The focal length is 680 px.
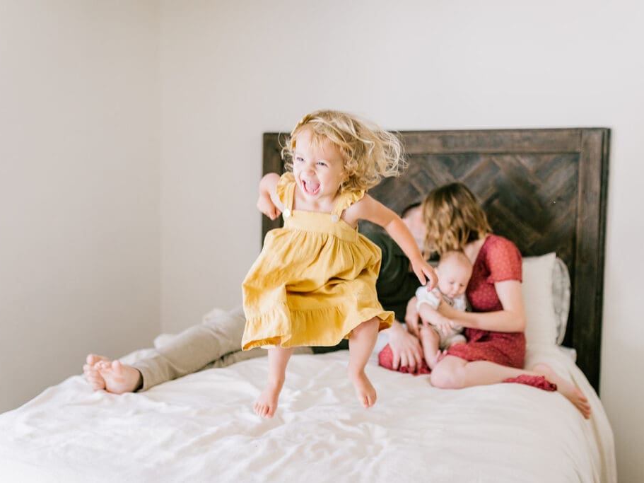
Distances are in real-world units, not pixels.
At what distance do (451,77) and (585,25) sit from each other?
0.56 metres

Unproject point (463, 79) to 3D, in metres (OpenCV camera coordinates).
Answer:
(0.60, -0.69, 2.87)

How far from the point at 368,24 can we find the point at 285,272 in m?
1.99

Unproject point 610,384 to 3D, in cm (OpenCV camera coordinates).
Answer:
(117, 58, 275)

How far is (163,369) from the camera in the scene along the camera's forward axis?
7.16 ft

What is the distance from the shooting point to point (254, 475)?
4.71 ft

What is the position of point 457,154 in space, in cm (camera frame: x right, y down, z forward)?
(58, -37, 289)

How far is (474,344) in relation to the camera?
7.52 ft

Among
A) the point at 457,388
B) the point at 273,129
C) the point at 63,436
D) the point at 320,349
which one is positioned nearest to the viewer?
the point at 63,436

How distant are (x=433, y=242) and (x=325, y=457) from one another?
3.50 feet

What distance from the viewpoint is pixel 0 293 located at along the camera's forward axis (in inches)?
98.6

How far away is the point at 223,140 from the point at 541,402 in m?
2.00

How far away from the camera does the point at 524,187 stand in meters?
2.80

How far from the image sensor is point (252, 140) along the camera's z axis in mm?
3260

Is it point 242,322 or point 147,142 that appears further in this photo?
point 147,142

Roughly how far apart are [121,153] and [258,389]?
158 cm

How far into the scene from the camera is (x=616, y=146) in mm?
2673

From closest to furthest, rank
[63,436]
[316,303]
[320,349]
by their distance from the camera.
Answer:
1. [316,303]
2. [63,436]
3. [320,349]

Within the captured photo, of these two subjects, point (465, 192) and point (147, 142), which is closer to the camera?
point (465, 192)

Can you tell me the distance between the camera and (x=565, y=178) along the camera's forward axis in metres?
2.74

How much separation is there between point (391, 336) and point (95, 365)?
98 cm

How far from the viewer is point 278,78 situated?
3178 mm
